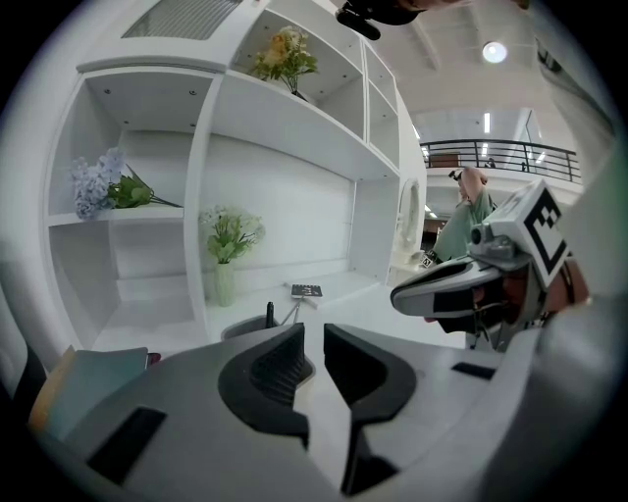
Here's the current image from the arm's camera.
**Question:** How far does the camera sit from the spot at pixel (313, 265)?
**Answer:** 65.5 centimeters

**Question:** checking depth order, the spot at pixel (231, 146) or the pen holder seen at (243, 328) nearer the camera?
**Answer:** The pen holder seen at (243, 328)

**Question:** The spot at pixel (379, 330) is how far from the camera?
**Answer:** 34.0 centimeters

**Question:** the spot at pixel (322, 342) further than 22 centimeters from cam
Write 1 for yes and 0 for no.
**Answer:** 1

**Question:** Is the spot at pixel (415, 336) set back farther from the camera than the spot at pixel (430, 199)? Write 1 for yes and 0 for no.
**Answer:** 0

